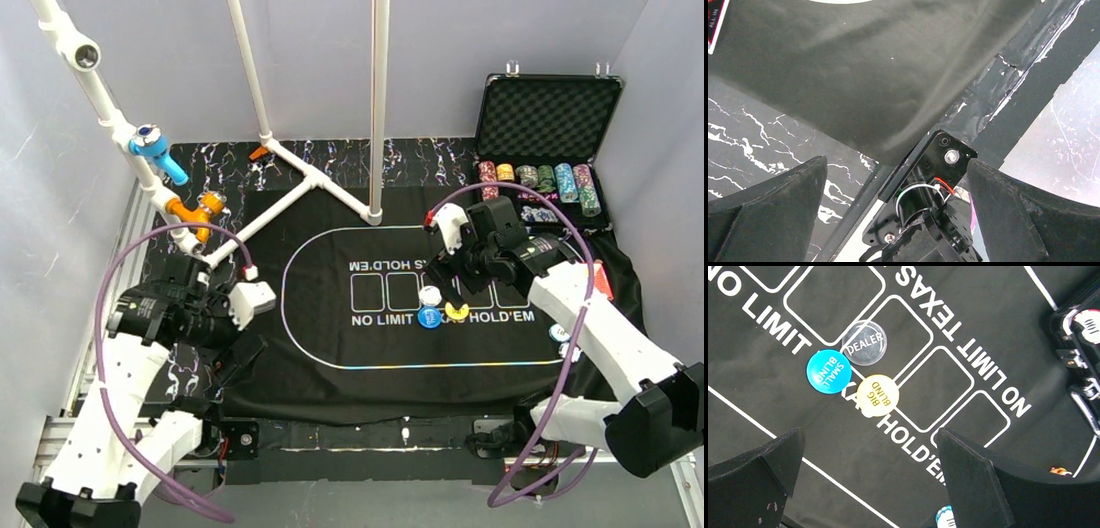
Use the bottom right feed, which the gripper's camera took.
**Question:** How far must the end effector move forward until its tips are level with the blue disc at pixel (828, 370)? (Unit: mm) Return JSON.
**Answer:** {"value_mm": 118}

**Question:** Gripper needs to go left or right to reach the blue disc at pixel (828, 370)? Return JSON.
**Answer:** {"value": "left"}

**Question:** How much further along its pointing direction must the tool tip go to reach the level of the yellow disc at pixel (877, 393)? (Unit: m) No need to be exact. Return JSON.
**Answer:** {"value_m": 0.11}

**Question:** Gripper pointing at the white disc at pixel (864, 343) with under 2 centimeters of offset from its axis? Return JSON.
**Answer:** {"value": false}

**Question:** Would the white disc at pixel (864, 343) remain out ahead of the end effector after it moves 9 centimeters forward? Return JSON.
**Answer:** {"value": true}

